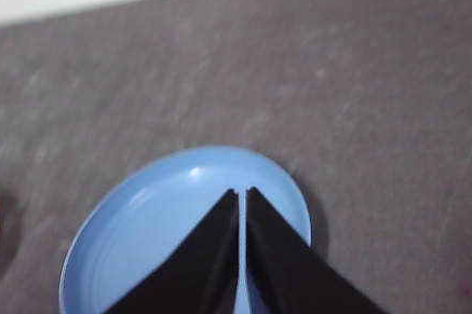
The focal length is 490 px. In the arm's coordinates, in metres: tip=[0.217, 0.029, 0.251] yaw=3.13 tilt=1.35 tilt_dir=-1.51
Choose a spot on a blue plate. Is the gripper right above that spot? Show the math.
Blue plate: at (167, 231)
Going straight down, the gripper lands: below the image
Gap right in the image ≈ -0.132 m
Gap up in the image ≈ 0.187 m
Image right, in the arm's axes = (cos(yaw), sin(yaw)) = (cos(3.13), sin(3.13)) = (-1.000, 0.012)
Image up, in the arm's axes = (-sin(yaw), cos(yaw)) = (-0.012, -1.000)
Move = gap right · image right + gap up · image up = -0.132 · (-1.000, 0.012) + 0.187 · (-0.012, -1.000) = (0.130, -0.189) m
New position = tip + move = (0.217, 0.029) + (0.130, -0.189) = (0.347, -0.160) m
Distance to move = √(0.130² + (-0.189)²) = 0.229 m
Lined up (within 0.02 m)? 0.229 ≥ 0.02, so no
